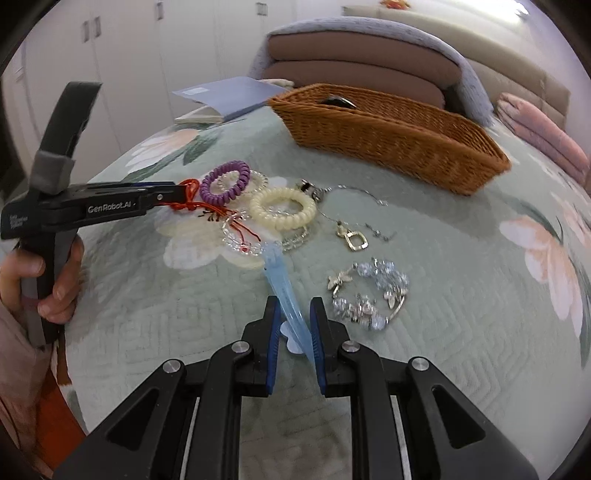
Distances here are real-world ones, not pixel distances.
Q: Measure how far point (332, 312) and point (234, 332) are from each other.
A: 5.7cm
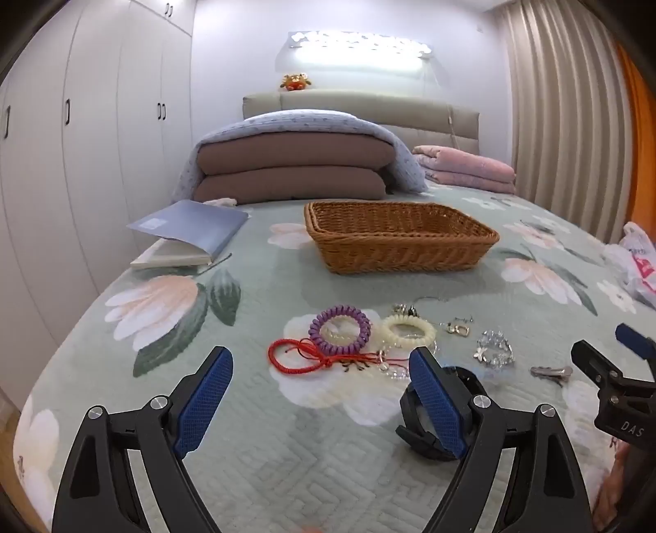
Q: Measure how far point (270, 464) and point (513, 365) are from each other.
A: 22.8cm
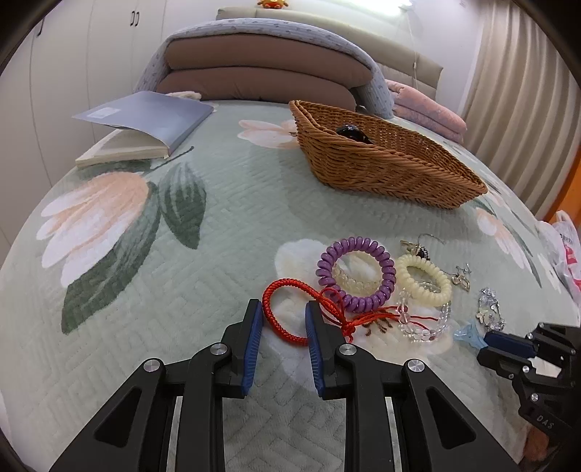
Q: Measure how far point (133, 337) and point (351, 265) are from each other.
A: 15.5cm
